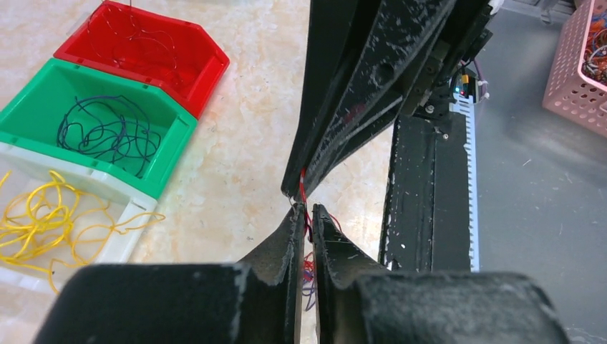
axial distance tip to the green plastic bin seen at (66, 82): 258 millimetres
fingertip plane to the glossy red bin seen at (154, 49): 364 millimetres
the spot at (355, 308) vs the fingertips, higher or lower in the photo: lower
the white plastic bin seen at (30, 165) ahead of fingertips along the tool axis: 137 millimetres
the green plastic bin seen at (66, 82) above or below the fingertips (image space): above
